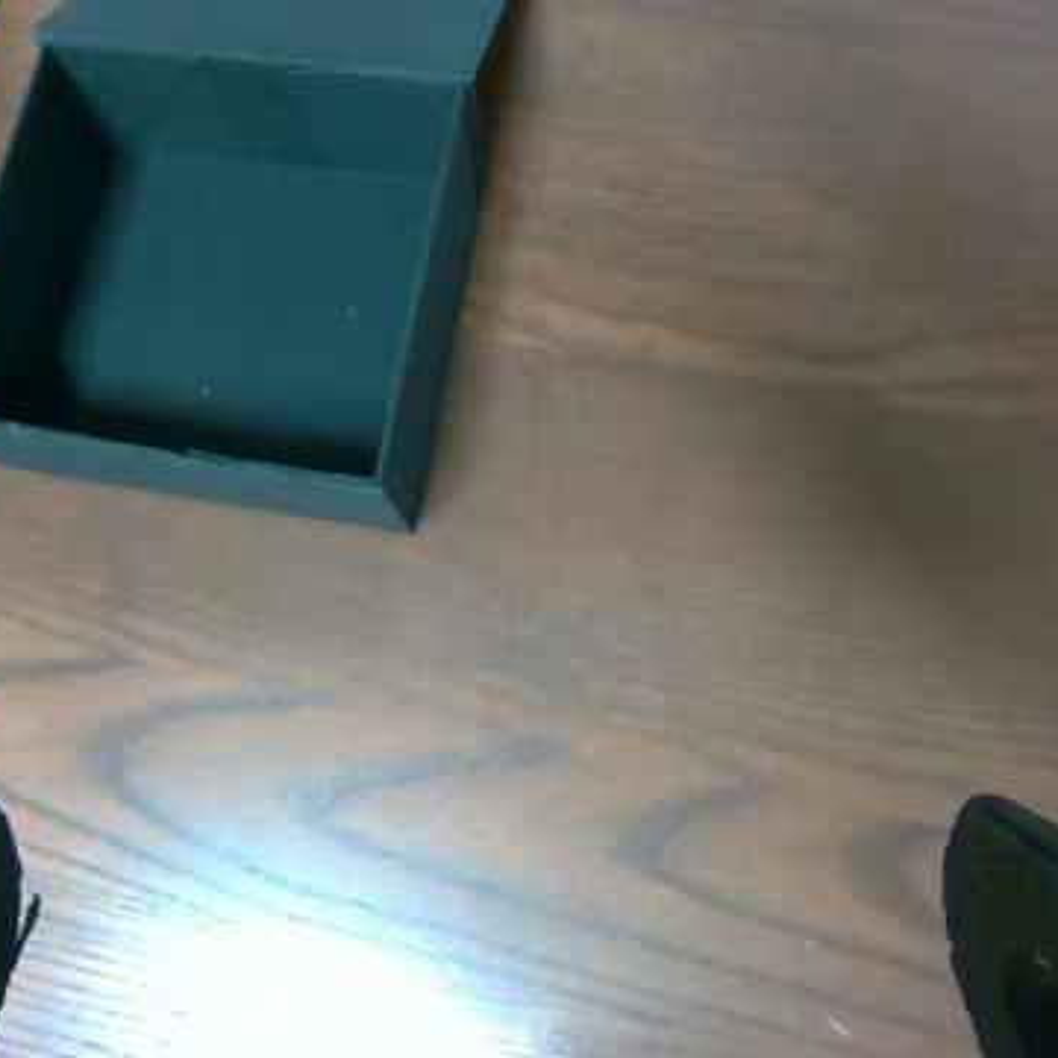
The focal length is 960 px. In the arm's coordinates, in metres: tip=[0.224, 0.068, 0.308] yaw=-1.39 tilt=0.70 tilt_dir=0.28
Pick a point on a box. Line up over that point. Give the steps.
Box: at (204, 324)
Going straight down, the gripper lands at: (538, 807)
Offset right in the picture: about -0.160 m
Offset up in the picture: about 0.226 m
Picture right, in the arm's axes = (cos(yaw), sin(yaw)) = (cos(-1.39), sin(-1.39)) = (0.180, -0.984)
Picture up, in the arm's axes = (-sin(yaw), cos(yaw)) = (0.984, 0.180)
Move = offset right * picture right + offset up * picture up = -0.160 * (0.180, -0.984) + 0.226 * (0.984, 0.180) = (0.194, 0.198) m
Target = tip + move = (0.224, 0.068) + (0.194, 0.198) = (0.418, 0.266) m
Length of the move = sqrt(0.194^2 + 0.198^2) = 0.277 m
Lined up before moving (within 0.02 m)? 0.277 >= 0.02, so no
